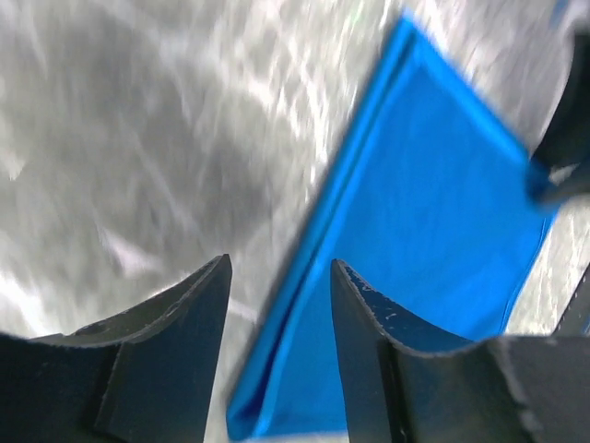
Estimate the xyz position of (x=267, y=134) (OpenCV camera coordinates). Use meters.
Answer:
(-0.012, -0.043, 0.172)

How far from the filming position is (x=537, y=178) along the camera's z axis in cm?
28.5

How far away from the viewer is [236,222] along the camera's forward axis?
0.570ft

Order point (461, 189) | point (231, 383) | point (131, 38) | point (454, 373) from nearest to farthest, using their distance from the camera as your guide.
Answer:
1. point (454, 373)
2. point (131, 38)
3. point (231, 383)
4. point (461, 189)

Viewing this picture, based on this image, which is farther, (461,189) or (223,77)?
(461,189)

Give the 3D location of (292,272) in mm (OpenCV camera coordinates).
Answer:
(-1, 26, 195)

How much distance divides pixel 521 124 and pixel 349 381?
0.891 ft

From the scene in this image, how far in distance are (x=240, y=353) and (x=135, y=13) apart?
160 mm

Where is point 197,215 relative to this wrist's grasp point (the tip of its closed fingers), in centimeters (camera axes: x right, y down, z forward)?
(-3.8, -2.1, 1.4)

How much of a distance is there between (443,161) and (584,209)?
24.2cm

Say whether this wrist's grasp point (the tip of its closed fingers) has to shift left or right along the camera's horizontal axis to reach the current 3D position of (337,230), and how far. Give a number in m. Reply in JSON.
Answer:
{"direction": "right", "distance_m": 0.031}

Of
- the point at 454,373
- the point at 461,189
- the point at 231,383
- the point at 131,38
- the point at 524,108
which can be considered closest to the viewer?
the point at 454,373

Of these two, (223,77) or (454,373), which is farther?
(223,77)

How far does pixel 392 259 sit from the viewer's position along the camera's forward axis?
0.230 m

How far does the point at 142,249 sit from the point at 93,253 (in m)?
0.019

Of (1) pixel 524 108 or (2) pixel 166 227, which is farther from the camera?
(1) pixel 524 108

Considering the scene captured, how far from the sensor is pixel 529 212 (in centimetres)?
30.1

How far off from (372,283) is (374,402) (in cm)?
16.2

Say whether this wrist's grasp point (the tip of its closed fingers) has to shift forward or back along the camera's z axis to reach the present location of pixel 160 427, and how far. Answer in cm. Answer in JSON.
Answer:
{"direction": "back", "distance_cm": 7.3}

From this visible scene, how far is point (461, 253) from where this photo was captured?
0.267m

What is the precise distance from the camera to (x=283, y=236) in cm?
18.9

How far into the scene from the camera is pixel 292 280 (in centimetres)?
19.6

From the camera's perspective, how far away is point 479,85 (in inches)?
9.59

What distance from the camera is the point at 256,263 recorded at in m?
0.184

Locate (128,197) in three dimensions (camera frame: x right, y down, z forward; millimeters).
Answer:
(-67, -11, 147)

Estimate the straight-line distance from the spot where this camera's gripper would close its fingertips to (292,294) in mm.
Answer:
53

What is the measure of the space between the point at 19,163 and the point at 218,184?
0.074 m
